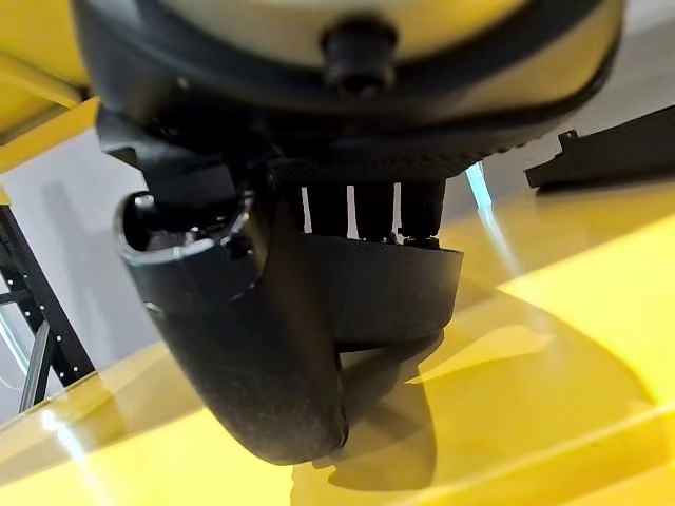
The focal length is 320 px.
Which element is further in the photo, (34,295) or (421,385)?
(34,295)

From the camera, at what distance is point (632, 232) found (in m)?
0.133

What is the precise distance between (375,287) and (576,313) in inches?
2.43

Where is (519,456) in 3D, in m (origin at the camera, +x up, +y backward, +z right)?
(-0.038, -0.063, 0.036)

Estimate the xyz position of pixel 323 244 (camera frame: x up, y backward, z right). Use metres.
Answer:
(0.005, -0.076, -0.003)

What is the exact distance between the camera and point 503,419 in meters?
0.071

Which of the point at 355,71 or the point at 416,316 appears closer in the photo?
the point at 355,71

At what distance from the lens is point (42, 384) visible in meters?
0.472

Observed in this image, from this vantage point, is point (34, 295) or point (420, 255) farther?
point (34, 295)

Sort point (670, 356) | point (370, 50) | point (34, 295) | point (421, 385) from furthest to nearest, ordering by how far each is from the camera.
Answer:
1. point (34, 295)
2. point (421, 385)
3. point (670, 356)
4. point (370, 50)

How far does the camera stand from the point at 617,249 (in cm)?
12.4

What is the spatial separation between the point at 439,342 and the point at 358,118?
3.47 inches

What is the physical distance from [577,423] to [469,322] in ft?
0.183

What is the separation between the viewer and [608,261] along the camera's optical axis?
0.117 meters

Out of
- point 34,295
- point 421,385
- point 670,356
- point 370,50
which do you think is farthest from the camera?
point 34,295

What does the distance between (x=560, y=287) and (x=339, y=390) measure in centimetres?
9.3

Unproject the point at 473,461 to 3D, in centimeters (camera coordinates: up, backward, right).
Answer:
(-4.0, -6.4, 2.8)

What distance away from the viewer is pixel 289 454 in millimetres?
73

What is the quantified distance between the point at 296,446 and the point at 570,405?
5.9 cm

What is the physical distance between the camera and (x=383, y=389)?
0.102 metres

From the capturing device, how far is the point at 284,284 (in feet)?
0.182

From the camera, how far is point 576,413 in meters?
0.065

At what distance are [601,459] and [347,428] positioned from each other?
54mm
